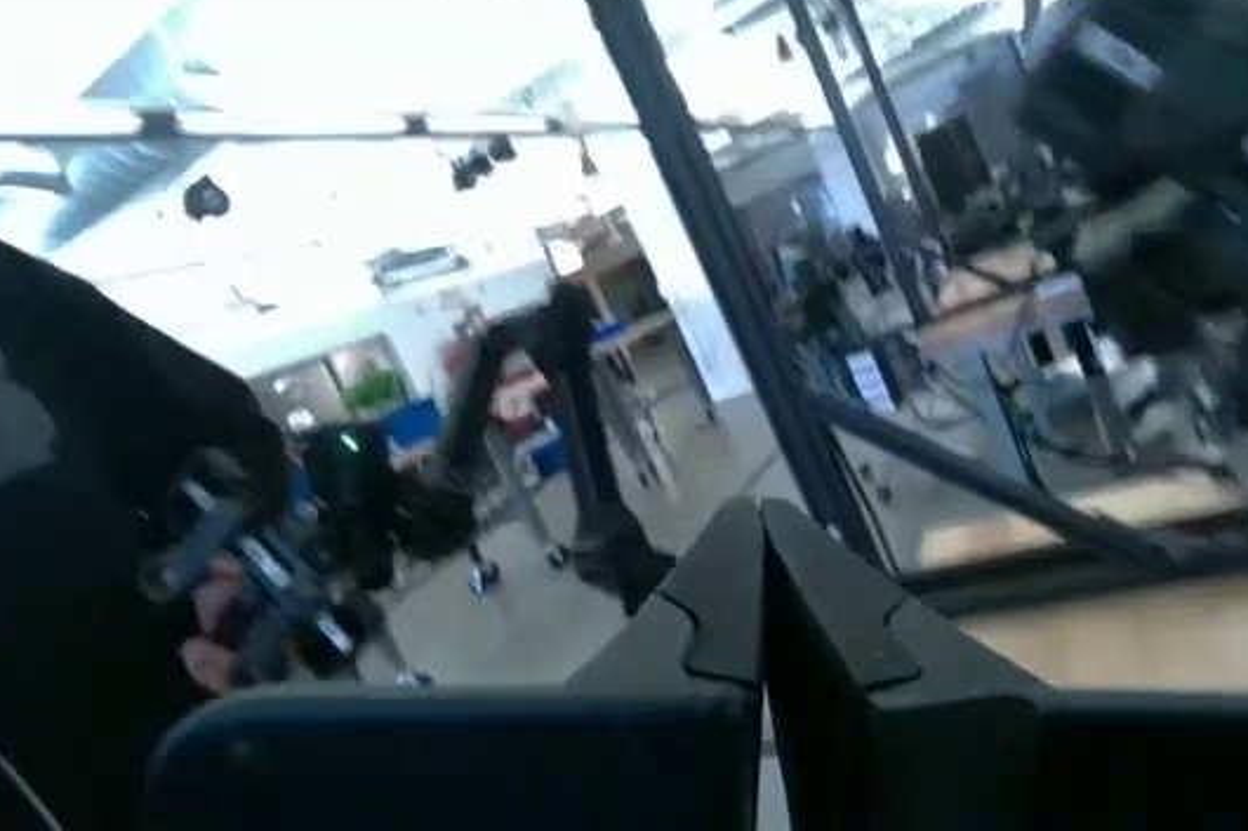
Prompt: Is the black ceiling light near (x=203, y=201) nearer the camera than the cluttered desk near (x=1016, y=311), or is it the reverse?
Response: cluttered desk

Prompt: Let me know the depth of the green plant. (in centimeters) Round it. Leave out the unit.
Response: 404

